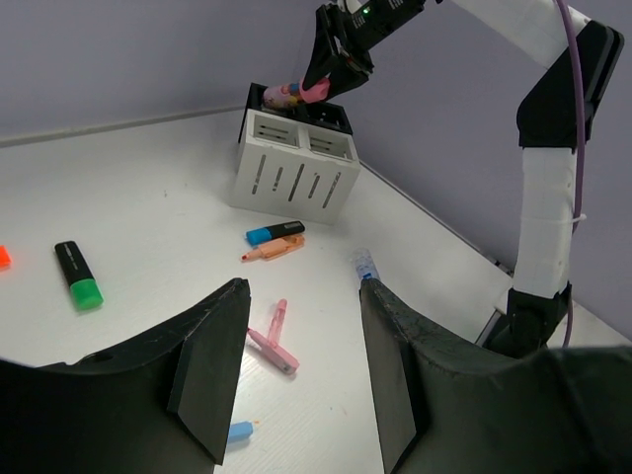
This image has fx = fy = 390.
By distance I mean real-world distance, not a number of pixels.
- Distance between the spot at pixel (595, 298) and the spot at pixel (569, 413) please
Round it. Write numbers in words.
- thirty-five inches
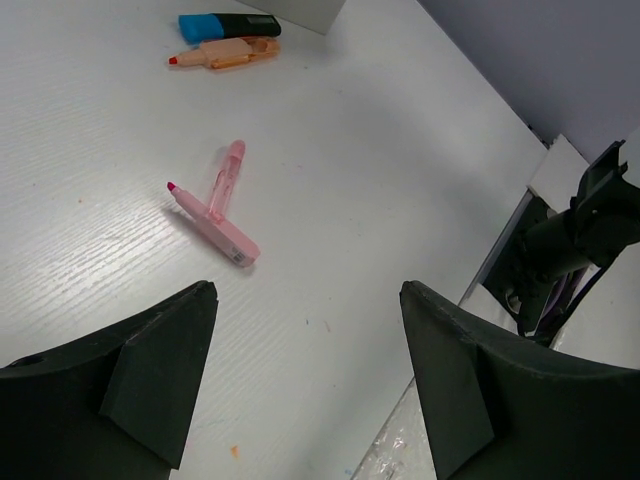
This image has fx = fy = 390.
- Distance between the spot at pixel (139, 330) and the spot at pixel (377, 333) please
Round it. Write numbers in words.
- ten inches
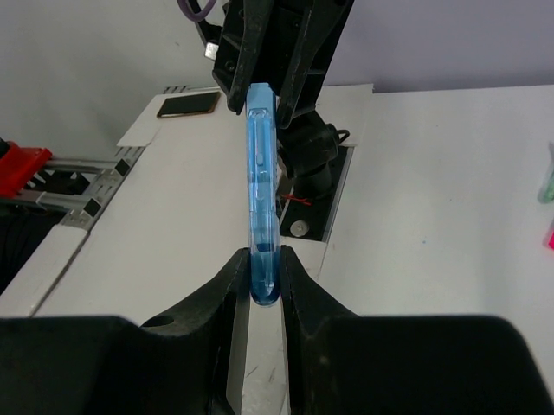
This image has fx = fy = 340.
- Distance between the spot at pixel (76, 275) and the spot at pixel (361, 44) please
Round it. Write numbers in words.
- twenty-seven inches
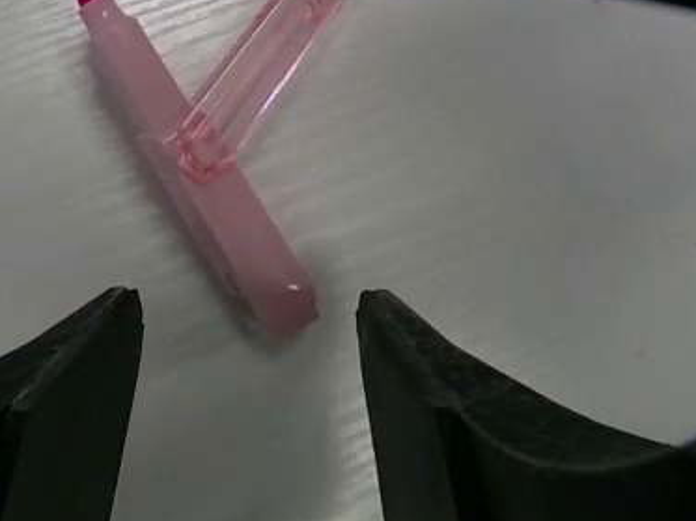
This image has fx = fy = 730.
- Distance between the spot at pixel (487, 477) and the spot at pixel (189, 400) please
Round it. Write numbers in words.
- four inches
